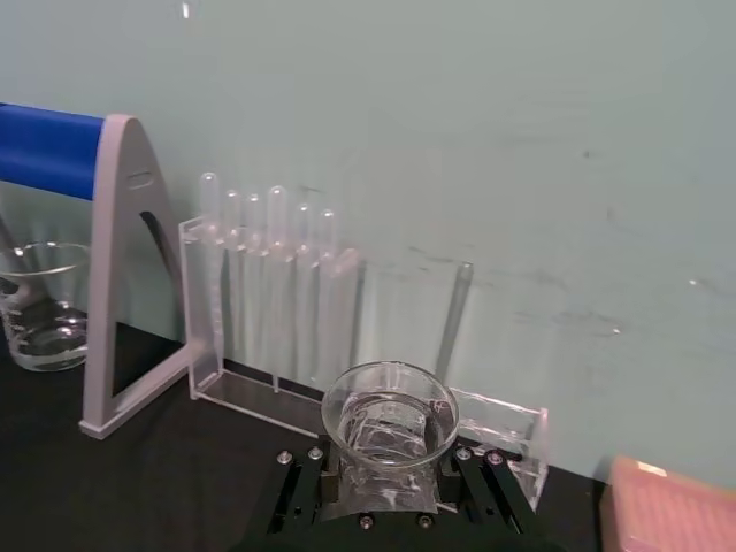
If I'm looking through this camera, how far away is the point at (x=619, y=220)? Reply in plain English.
In camera coordinates, the point at (x=619, y=220) has a depth of 326 mm.
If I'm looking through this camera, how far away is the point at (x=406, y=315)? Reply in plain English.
In camera coordinates, the point at (x=406, y=315) has a depth of 421 mm.
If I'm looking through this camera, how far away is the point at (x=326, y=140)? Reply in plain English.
In camera coordinates, the point at (x=326, y=140) has a depth of 389 mm.
